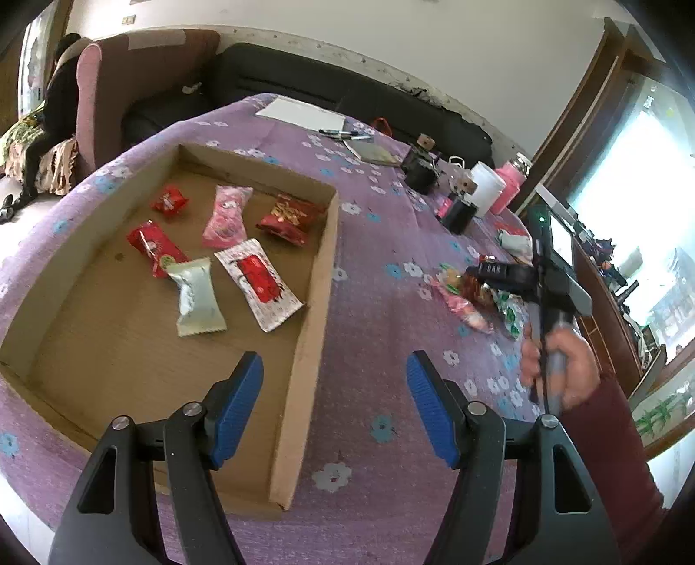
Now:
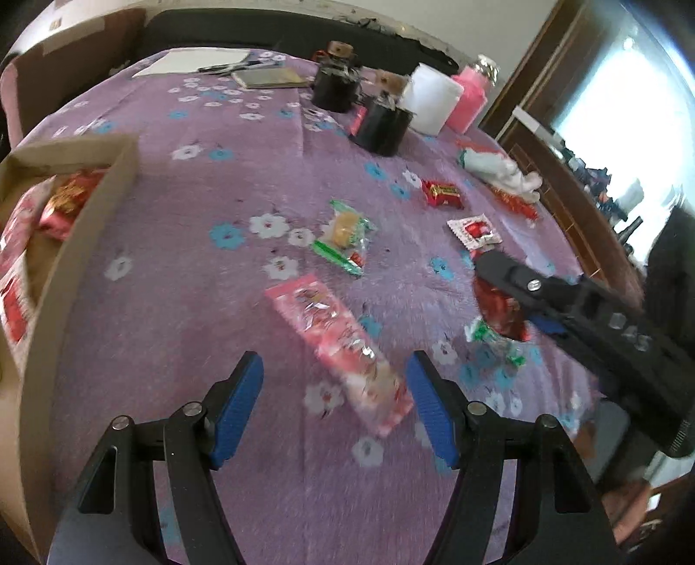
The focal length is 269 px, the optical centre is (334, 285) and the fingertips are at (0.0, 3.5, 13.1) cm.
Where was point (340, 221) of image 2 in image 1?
[446, 274]
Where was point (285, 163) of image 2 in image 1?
[410, 233]
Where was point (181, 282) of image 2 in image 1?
[379, 291]
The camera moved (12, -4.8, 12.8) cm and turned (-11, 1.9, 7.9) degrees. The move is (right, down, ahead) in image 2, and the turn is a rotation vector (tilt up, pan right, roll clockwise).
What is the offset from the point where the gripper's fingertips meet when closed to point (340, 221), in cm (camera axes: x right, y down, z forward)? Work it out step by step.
Match in image 1: (446, 274)
Lens distortion: too large to triangulate
Depth by eye ≈ 17.9 cm
Right of the camera = (x − centre x) × depth / focal length = (340 − 334) × 17.9 / 269 = 0.4 cm
Down from the camera = (y − centre y) × depth / focal length = (221 − 285) × 17.9 / 269 = -4.3 cm
From the fingertips = (right, down, depth) − fingertips = (0.4, -4.3, 17.9) − (0.0, 3.5, 13.1) = (0.4, -7.8, 4.8) cm
Is that point where the fingertips would close? no
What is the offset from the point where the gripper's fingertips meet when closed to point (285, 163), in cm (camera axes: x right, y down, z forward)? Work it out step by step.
Match in image 1: (410, 233)
Lens distortion: too large to triangulate
Depth by eye ≈ 21.2 cm
Right of the camera ≈ -4.3 cm
Down from the camera ≈ -10.5 cm
From the fingertips = (right, down, depth) − fingertips = (-4.3, -10.5, 21.2) − (0.0, 3.5, 13.1) = (-4.3, -14.0, 8.1) cm
Is that point where the fingertips would close? no
